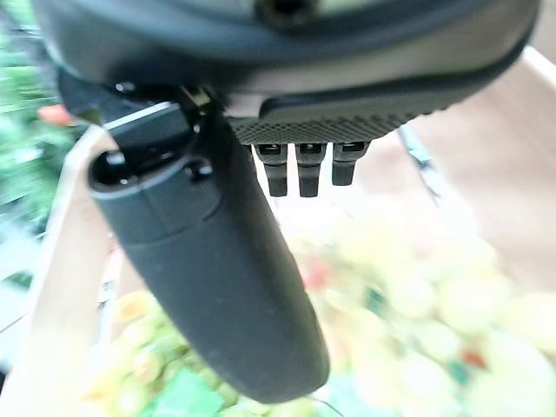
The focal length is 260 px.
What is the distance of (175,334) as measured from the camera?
0.205 meters

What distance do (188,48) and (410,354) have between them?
0.188 metres

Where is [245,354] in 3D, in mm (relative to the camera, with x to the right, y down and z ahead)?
(-10, 42, 80)

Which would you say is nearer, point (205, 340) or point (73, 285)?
point (205, 340)

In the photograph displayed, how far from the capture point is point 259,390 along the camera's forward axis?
9.2 cm

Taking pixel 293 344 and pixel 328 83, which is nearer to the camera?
pixel 328 83

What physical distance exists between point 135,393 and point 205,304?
17.5 centimetres

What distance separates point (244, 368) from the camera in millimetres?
83

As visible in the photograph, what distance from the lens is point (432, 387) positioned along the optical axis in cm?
14.7

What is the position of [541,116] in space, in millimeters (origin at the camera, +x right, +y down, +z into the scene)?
(172, -65, 168)

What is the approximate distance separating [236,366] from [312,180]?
0.106 metres

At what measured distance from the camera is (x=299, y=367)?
3.60 inches

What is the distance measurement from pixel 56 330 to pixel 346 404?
0.276m

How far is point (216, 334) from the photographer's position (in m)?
0.074

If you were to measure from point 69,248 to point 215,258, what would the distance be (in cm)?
31.0

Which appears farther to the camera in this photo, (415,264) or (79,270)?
(79,270)

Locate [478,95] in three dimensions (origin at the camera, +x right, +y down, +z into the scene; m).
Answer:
(0.172, -0.105, 0.224)

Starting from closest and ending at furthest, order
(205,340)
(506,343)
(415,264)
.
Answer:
1. (205,340)
2. (506,343)
3. (415,264)

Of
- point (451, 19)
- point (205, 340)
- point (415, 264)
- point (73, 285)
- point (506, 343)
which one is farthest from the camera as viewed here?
point (73, 285)

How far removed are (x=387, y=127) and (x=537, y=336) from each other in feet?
0.506

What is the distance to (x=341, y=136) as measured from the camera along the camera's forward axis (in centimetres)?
7.9

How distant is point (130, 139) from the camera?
53mm

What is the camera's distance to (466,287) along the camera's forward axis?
0.159 m
